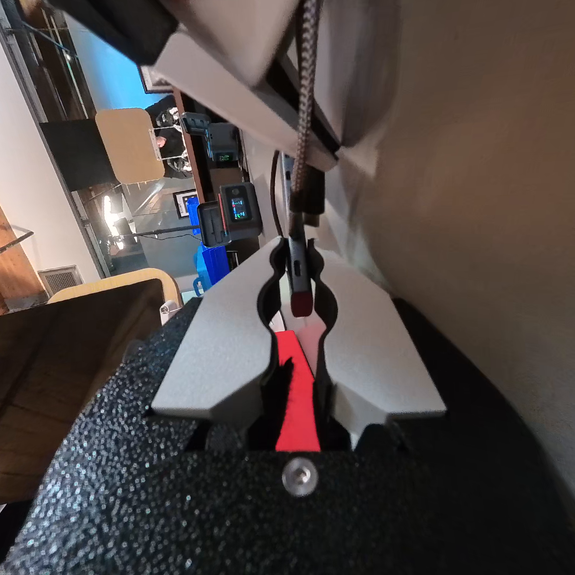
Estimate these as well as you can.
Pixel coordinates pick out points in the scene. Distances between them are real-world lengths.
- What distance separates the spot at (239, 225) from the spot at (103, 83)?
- The straight-line distance between the spot at (239, 225) and the spot at (103, 83) is 3.824 m.
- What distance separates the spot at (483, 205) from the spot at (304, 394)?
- The straight-line distance between the spot at (483, 205) and the spot at (304, 394) is 0.227 m.
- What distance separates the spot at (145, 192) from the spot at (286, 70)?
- The straight-line distance between the spot at (145, 192) and the spot at (286, 70) is 4.092 m.
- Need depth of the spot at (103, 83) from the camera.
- The distance from the camera to the spot at (103, 83) comes out to 3.053 m.
